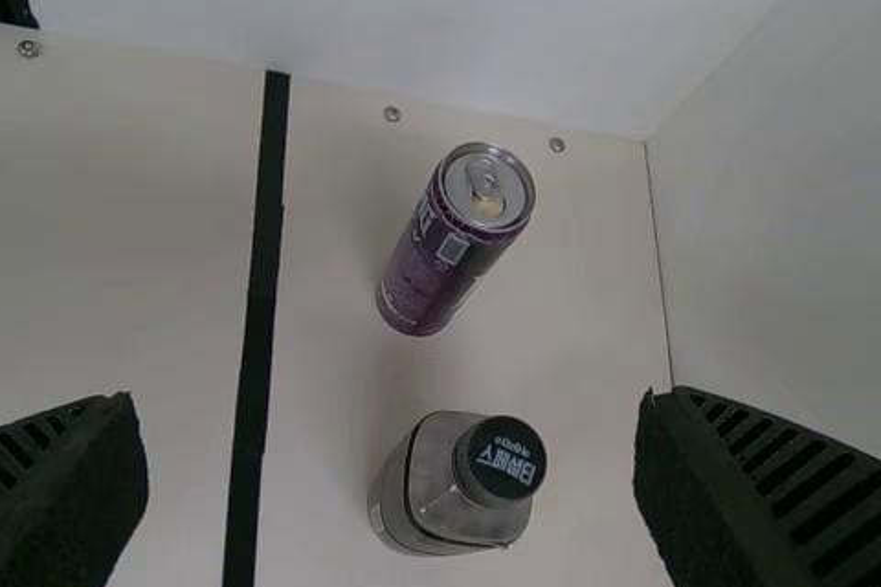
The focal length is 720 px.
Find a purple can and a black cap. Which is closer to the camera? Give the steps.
Purple can: pixel (474, 208), depth ≈ 37.6 cm
Black cap: pixel (500, 455), depth ≈ 31.8 cm
Depths: 31.8 < 37.6
Closer: black cap
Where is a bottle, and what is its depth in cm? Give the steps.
Position in the image: (454, 488)
Edge pixels: (457, 411), (457, 553)
Apparent size = 553 - 411 = 142 px
Actual size ≈ 7.0 cm
Distance from the camera = focal length · actual size / apparent size = 720 · 7.0 / 142 = 35.5 cm
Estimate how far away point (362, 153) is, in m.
0.544
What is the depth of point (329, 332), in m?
0.490
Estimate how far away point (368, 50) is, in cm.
52.7
